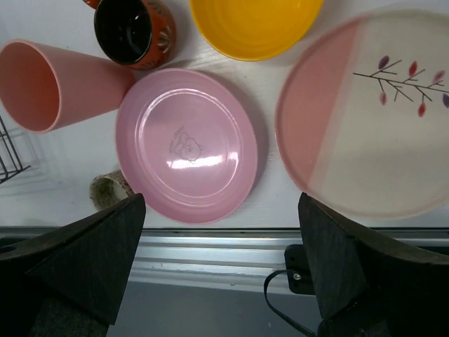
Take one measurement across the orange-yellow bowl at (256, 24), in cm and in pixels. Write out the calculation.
True size ≈ 10.3 cm
Edge pixels: (199, 30), (307, 30)
Apparent size = 307 - 199 = 108 px
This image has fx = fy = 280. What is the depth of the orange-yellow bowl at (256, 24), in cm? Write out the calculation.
Distance from the camera = focal length × true size / apparent size = 280 × 10.3 / 108 = 26.7 cm
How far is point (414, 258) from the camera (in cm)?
6.7
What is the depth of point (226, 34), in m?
0.279
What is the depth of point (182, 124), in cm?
35.7
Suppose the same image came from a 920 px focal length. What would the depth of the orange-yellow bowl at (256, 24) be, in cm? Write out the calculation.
Distance from the camera = focal length × true size / apparent size = 920 × 10.3 / 108 = 87.7 cm
